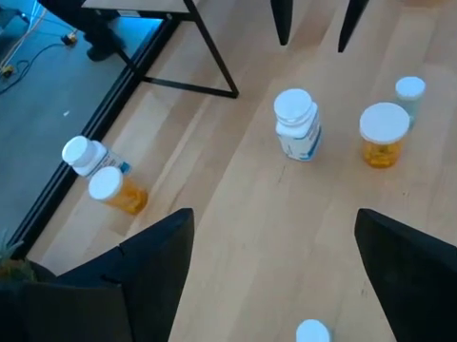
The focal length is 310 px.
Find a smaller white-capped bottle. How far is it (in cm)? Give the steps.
Position in the image: (410, 85)
Edges: (397, 96), (418, 103)
Size in the image = √((418 − 397)² + (103 − 96)²) = 22 px
True size ≈ 2.4 cm
Depth = focal length × true size ÷ size in the image = 310 × 2.4 ÷ 22 = 33.8 cm
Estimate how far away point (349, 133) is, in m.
0.379
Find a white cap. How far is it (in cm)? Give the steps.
Position in the image: (386, 118)
Edges: (360, 123), (409, 123)
Size in the image = 409 − 360 = 49 px
True size ≈ 4.5 cm
Depth = focal length × true size ÷ size in the image = 310 × 4.5 ÷ 49 = 28.5 cm
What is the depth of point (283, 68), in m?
0.459
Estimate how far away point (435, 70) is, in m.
0.380
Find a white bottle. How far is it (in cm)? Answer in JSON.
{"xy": [298, 123], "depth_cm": 32.0}
